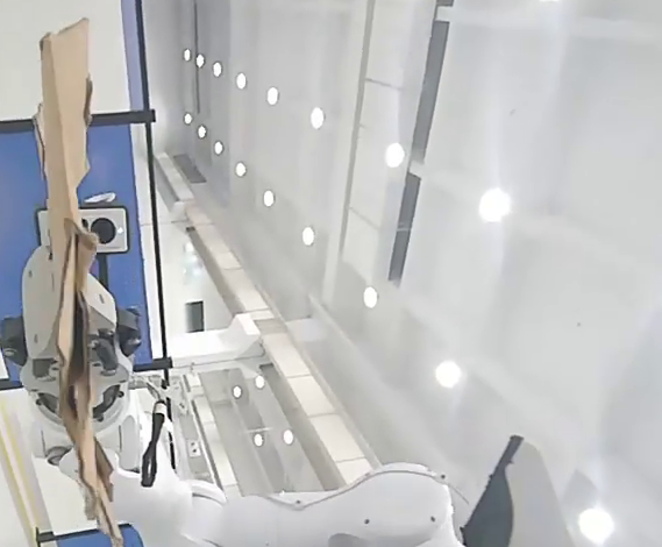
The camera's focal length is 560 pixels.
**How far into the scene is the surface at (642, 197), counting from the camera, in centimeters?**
443.2 cm

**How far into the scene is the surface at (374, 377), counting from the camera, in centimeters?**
637.6 cm

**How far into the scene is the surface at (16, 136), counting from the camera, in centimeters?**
278.2 cm

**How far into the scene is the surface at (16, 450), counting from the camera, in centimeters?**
352.8 cm

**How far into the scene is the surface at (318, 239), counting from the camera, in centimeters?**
726.3 cm

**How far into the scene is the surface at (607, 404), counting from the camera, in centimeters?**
457.8 cm

